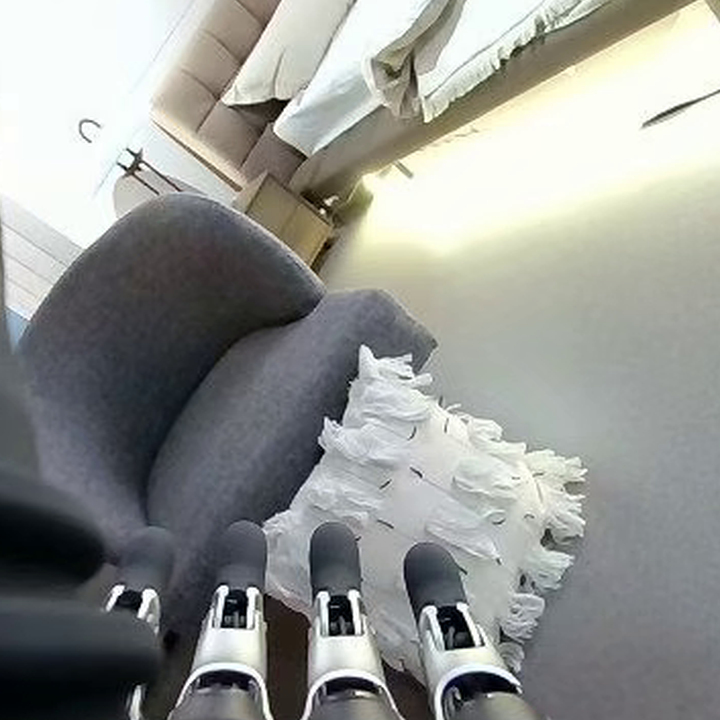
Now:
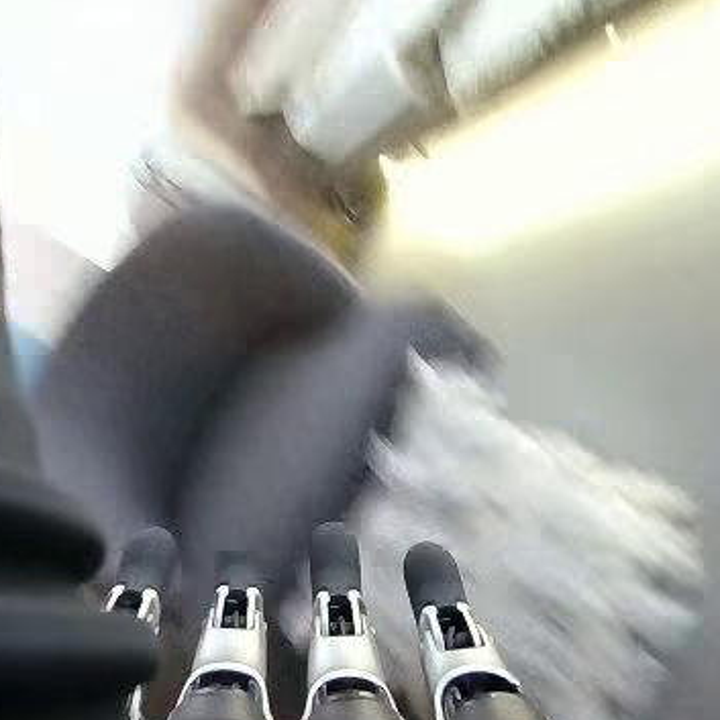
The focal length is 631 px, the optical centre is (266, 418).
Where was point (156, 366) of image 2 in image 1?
[129, 348]
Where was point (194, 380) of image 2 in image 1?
[166, 363]
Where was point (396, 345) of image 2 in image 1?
[347, 339]
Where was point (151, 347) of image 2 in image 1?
[126, 331]
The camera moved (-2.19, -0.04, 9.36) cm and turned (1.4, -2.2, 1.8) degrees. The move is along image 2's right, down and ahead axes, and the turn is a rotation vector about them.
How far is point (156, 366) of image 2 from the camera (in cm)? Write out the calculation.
In image 1: (129, 348)
Lens distortion: small
With the camera's turn undone = (129, 348) rotated by (-1.4, 2.2, -1.8) degrees = (153, 368)
Disparity in x = 153 − 156 = -3 px, too small to triangulate
Depth ≈ 135.4 cm
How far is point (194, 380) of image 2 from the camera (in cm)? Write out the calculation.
In image 1: (166, 363)
Lens distortion: small
With the camera's turn undone = (166, 363) rotated by (-1.4, 2.2, -1.8) degrees = (189, 382)
Disparity in x = 189 − 194 = -5 px, too small to triangulate
Depth ≈ 136.1 cm
